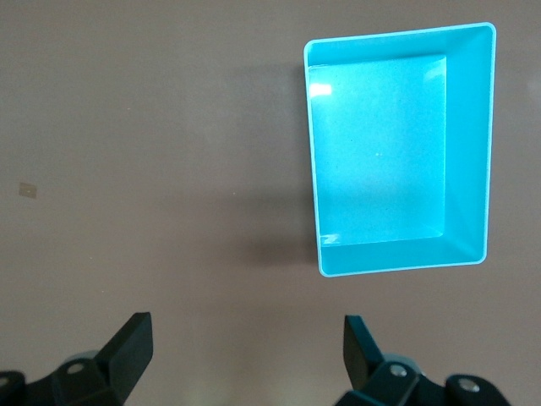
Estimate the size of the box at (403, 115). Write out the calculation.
True span ≈ 31.8 cm
Opposite edges: (398, 32), (415, 268)
Span in the image = sqrt((415 - 398)^2 + (268 - 32)^2) = 237 px
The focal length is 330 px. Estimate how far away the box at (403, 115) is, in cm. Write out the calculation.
Distance = focal length * true span / span in the image = 330 * 31.8 / 237 = 44.3 cm
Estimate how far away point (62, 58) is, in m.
0.507
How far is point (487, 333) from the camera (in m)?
0.594
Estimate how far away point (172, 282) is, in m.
0.579
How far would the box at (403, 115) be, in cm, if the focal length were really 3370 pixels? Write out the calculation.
Distance = focal length * true span / span in the image = 3370 * 31.8 / 237 = 452.2 cm
